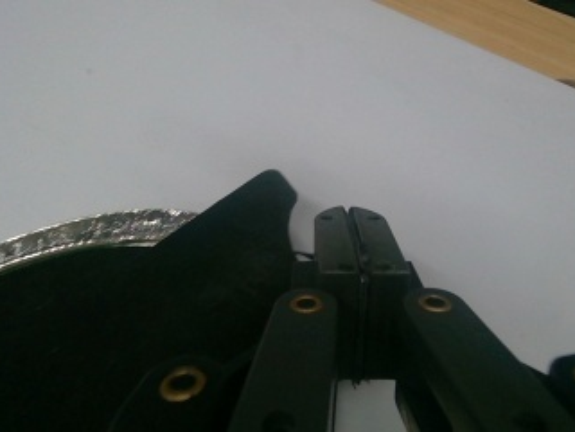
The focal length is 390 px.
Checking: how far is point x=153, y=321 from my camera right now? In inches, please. 3.6 in.
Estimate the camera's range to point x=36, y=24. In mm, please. 202 mm.
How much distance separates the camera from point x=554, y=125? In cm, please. 16.8 cm.
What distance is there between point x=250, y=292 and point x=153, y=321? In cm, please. 2.3 cm.
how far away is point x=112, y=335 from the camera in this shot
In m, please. 0.089 m.
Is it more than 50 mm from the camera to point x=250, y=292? Yes.
